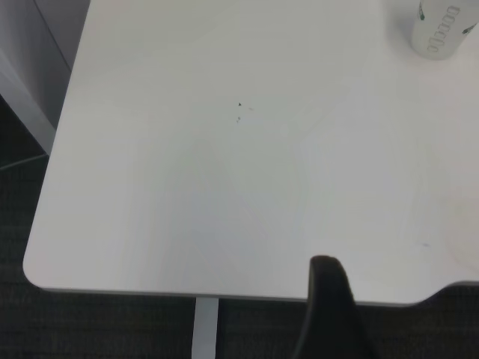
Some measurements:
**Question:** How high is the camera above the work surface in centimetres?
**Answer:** roughly 47.9 centimetres

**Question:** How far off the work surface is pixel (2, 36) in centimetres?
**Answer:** roughly 7.6 centimetres

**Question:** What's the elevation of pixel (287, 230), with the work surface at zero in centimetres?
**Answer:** roughly 0.0 centimetres

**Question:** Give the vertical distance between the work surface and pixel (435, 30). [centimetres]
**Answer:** roughly 4.5 centimetres

